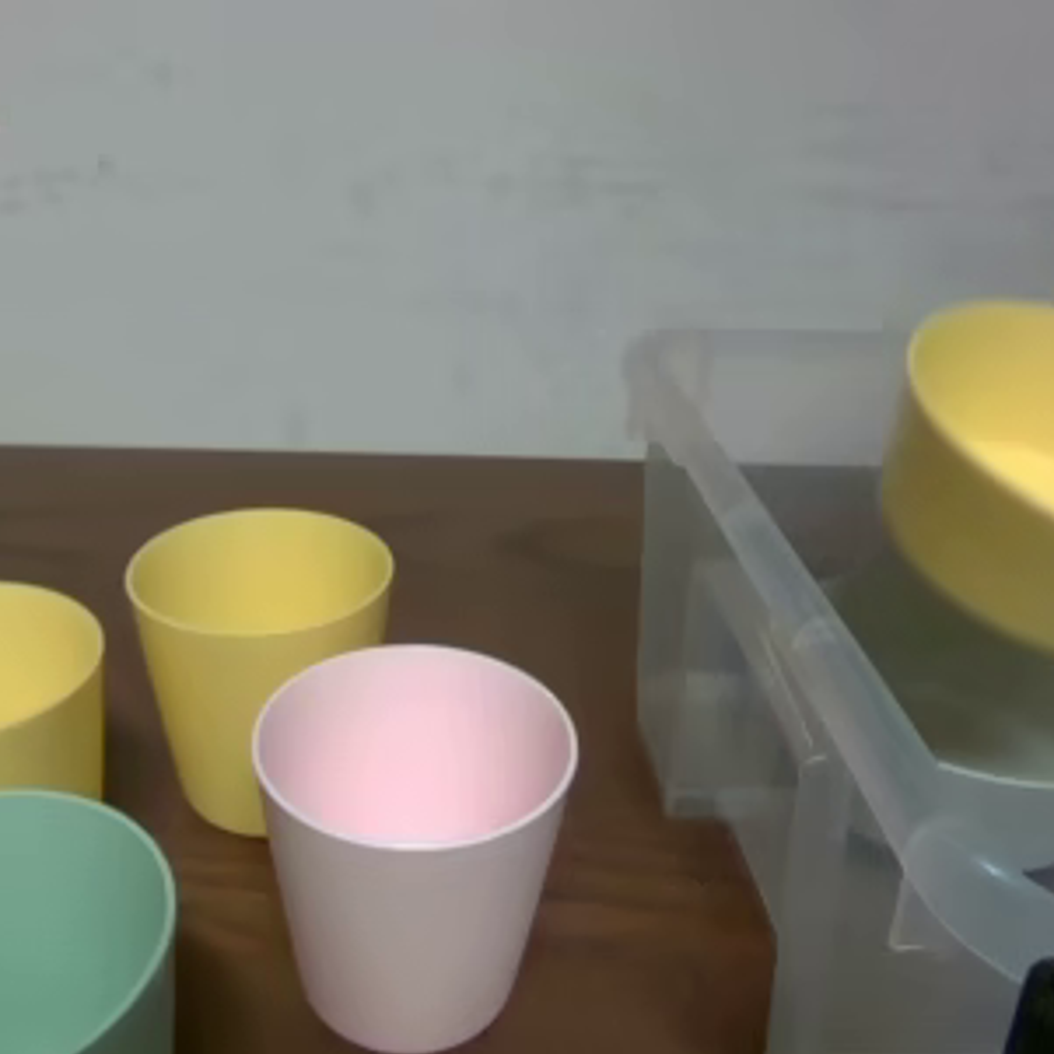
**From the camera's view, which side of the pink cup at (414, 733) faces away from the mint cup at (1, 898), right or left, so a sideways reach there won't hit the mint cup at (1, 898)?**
right

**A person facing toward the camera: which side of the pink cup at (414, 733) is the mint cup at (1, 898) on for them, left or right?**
right

